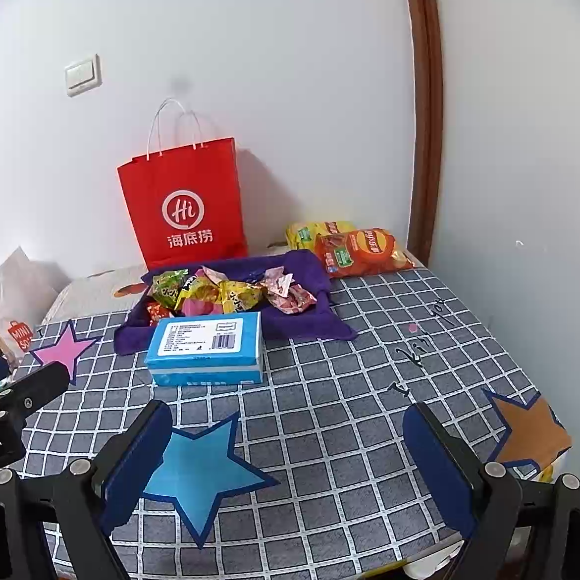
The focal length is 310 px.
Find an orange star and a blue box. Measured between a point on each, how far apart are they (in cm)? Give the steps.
Orange star: pixel (533, 438), depth ≈ 28.5 cm
Blue box: pixel (217, 348), depth ≈ 38.3 cm
Offset in the image plane ≈ 43.6 cm
Depth offset = 38.3 − 28.5 = 9.8 cm
Straight-line distance = √(offset in the image plane² + depth offset²) = √(43.6² + 9.8²) = 44.7 cm
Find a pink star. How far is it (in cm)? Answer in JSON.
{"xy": [68, 348], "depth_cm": 47.9}
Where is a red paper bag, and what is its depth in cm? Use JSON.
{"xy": [181, 194], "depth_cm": 52.7}
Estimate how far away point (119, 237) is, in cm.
66.7
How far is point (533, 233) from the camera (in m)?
0.418
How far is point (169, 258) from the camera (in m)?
0.615
